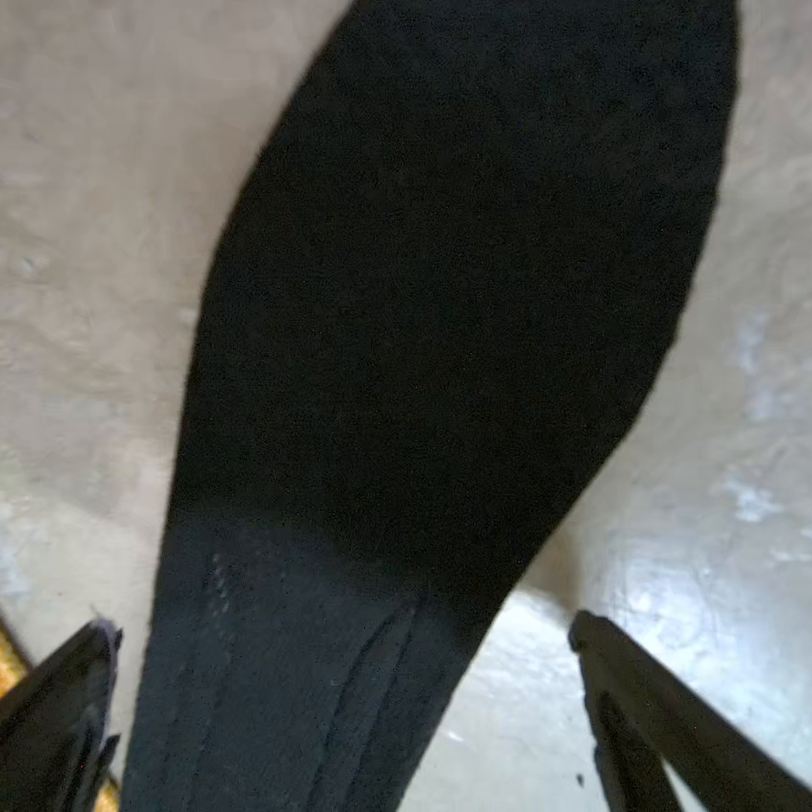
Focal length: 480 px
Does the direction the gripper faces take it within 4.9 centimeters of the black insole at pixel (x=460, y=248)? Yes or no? No.
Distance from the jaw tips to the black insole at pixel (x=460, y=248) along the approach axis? 1 inch.
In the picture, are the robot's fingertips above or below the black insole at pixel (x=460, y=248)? In the picture, the robot's fingertips are below the black insole at pixel (x=460, y=248).
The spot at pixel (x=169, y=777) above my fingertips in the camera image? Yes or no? No.
